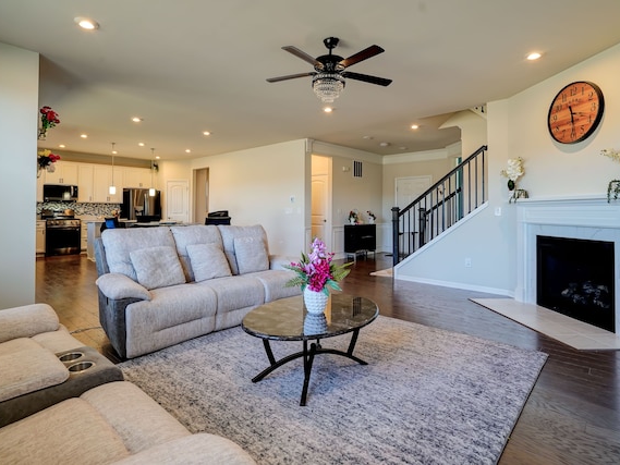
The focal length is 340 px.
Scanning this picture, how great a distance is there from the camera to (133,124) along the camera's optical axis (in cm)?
623

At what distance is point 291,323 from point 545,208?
11.6 ft

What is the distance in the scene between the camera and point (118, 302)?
266 cm

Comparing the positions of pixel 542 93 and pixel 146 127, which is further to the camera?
pixel 146 127

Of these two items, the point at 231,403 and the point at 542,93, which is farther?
the point at 542,93

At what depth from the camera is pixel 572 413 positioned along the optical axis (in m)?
1.98

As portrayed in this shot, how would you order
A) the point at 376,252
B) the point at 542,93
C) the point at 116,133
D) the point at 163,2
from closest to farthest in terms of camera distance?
the point at 163,2 < the point at 542,93 < the point at 116,133 < the point at 376,252

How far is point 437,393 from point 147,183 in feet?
34.4

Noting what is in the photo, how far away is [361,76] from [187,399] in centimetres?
287

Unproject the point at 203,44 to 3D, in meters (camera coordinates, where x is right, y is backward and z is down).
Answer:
(-1.00, -3.22, -1.77)

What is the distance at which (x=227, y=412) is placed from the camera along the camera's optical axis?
2002 millimetres

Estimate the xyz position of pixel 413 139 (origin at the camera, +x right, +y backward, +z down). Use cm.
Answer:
(234, -767, -209)

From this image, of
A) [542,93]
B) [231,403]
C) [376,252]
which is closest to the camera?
[231,403]

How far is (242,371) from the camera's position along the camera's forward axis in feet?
8.25

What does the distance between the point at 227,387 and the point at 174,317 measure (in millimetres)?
926

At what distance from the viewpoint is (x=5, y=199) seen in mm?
3232

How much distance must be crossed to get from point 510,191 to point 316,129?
11.5 feet

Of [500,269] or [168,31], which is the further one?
[500,269]

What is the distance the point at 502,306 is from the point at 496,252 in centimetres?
96

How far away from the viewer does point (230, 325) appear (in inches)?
134

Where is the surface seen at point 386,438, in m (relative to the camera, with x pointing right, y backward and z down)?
(0.40, -1.76, 1.06)

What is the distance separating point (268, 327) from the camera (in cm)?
216

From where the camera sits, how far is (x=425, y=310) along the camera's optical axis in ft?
13.4
